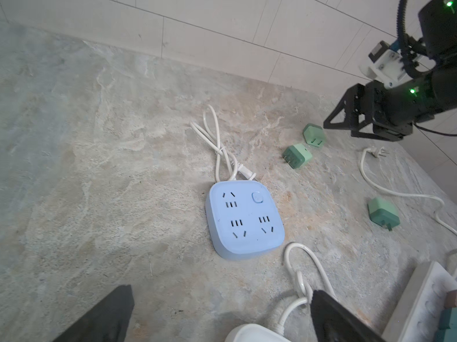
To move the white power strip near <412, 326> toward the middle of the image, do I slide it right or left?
Left.
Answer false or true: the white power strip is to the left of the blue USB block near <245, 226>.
False.
